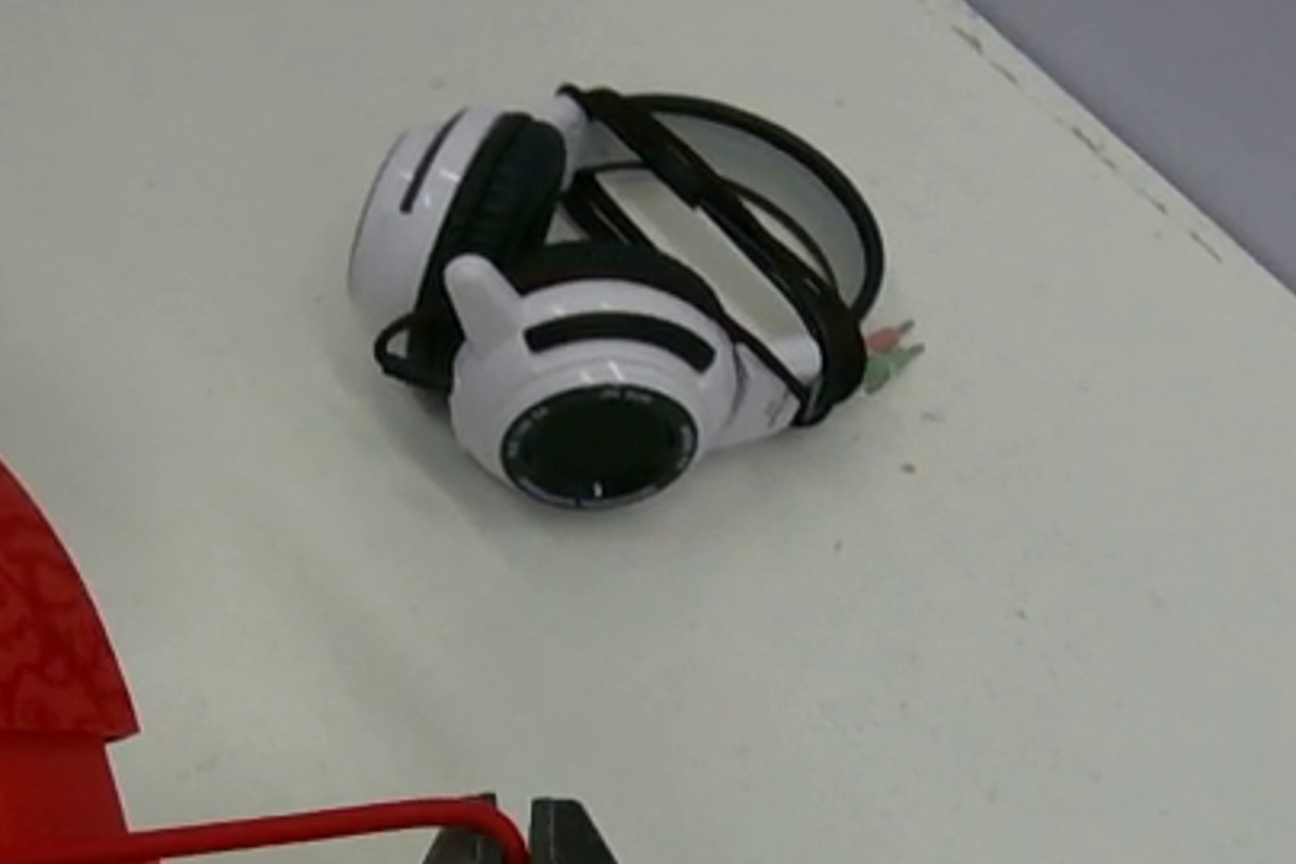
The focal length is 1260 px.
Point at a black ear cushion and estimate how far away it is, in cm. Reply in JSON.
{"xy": [504, 203], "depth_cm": 40.2}
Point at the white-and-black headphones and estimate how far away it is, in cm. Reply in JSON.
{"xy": [590, 363], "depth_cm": 39.1}
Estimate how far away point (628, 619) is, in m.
0.455
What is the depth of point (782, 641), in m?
0.457
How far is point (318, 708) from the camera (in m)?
0.431
